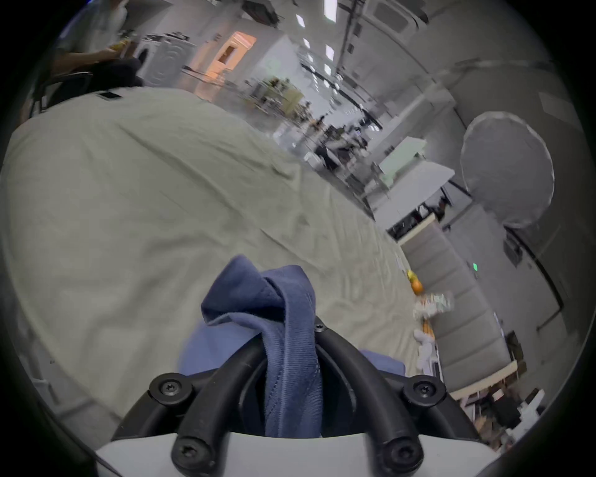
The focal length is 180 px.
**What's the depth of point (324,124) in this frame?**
~5643 millimetres

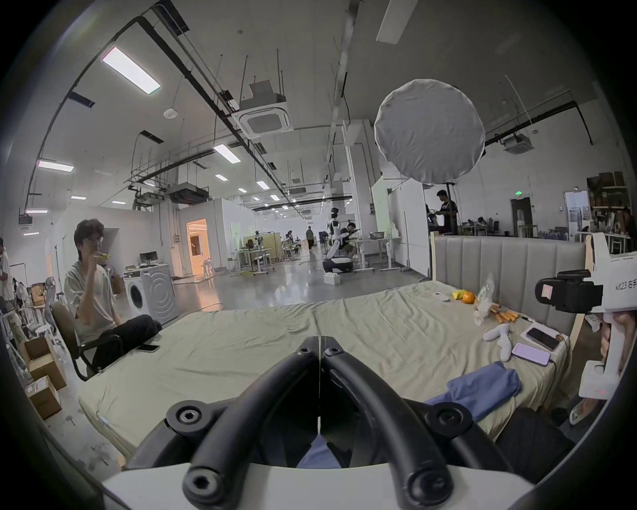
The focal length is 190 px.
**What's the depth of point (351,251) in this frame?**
~5319 millimetres

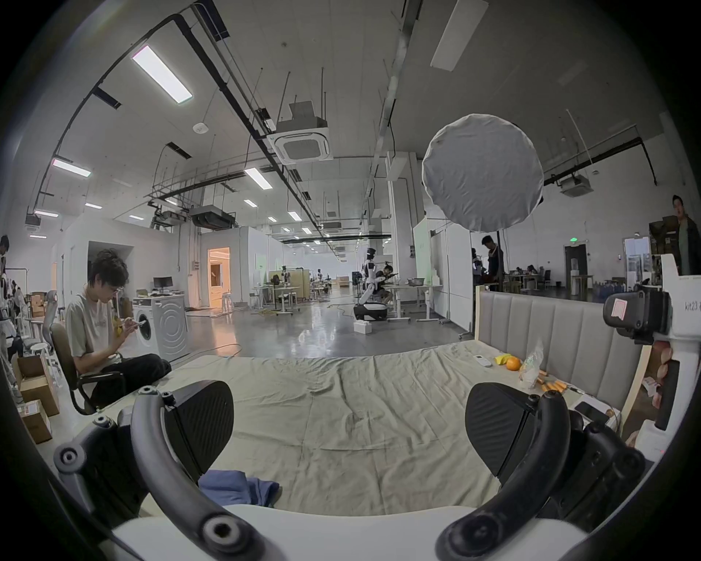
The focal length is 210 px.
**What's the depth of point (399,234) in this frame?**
~6243 millimetres

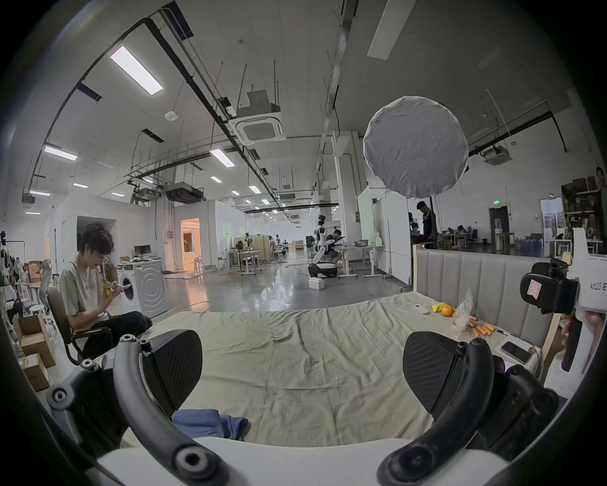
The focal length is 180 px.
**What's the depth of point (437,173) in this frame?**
~1088 millimetres

